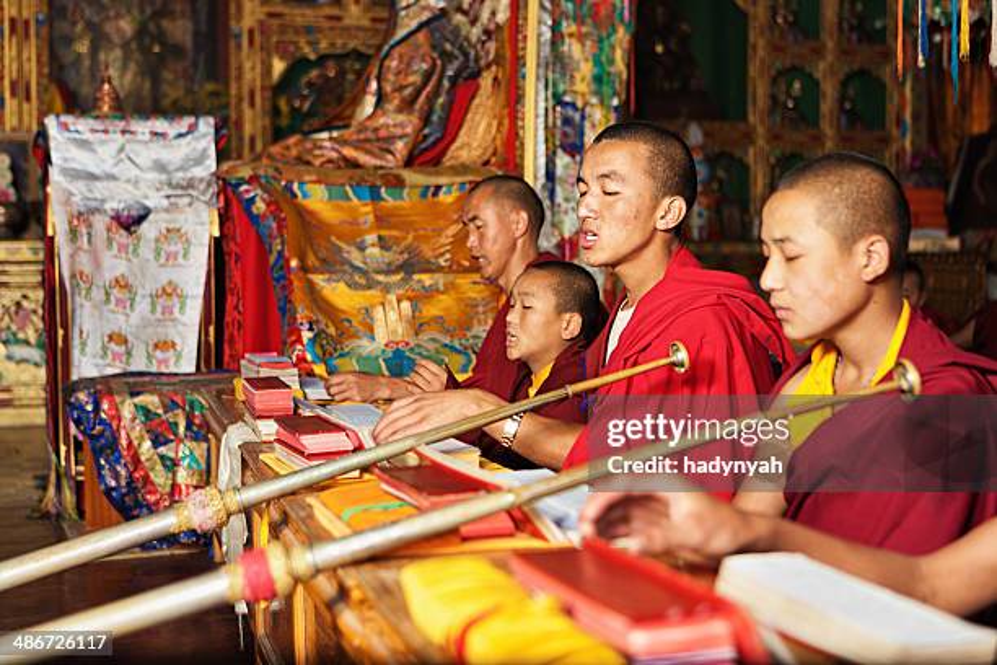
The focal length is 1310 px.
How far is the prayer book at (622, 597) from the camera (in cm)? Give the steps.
Endpoints: (511, 555), (731, 660)
True size ≈ 25.7 cm
Size in pixels = sqrt((731 - 511)^2 + (660 - 555)^2) = 244 px
Depth = focal length * true size / size in pixels = 1310 * 25.7 / 244 = 138.0 cm
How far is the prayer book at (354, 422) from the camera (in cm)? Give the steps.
Endpoints: (317, 405), (373, 445)
True size ≈ 15.4 cm
Size in pixels = sqrt((373 - 317)^2 + (445 - 405)^2) = 69 px
Depth = focal length * true size / size in pixels = 1310 * 15.4 / 69 = 292.4 cm
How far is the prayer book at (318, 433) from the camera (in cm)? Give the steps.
Endpoints: (275, 439), (359, 440)
True size ≈ 16.6 cm
Size in pixels = sqrt((359 - 275)^2 + (440 - 439)^2) = 84 px
Depth = focal length * true size / size in pixels = 1310 * 16.6 / 84 = 258.9 cm
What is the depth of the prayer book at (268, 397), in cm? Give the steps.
Endpoints: (244, 398), (294, 398)
True size ≈ 12.0 cm
Size in pixels = 294 - 244 = 50 px
Depth = focal length * true size / size in pixels = 1310 * 12.0 / 50 = 314.4 cm
